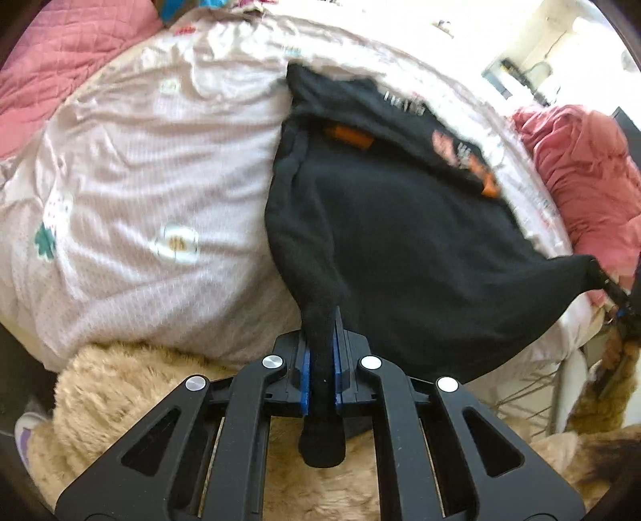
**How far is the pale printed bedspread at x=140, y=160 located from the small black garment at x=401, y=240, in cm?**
About 23.3 cm

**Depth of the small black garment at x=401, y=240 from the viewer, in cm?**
About 18.9 cm

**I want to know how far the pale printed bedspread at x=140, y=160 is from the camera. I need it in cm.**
About 16.1 cm

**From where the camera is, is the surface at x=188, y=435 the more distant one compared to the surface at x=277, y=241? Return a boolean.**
False

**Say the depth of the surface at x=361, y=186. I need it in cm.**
About 19.9 cm

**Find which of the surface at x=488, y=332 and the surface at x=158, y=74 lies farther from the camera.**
The surface at x=158, y=74

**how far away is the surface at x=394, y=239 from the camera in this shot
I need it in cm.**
About 18.6 cm

